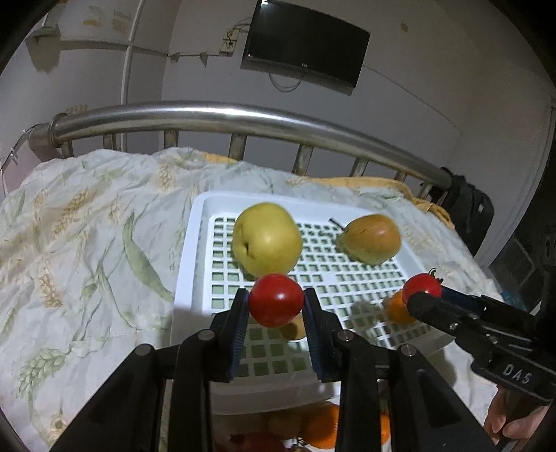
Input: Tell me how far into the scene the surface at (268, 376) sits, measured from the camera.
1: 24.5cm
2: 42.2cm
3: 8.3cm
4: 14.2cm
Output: 4
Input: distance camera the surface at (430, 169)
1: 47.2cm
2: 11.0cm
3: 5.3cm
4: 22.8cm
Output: 1
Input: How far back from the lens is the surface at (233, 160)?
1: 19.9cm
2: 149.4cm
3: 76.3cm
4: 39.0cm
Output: 4
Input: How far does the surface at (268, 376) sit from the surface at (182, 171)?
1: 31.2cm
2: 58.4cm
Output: 1
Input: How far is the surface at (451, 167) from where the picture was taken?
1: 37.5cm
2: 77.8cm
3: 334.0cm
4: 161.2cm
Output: 4
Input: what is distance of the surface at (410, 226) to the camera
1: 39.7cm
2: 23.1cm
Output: 1
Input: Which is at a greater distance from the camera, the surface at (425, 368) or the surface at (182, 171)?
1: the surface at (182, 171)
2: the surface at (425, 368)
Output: 1
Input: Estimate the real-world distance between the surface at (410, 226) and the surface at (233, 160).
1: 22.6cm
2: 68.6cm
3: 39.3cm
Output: 3
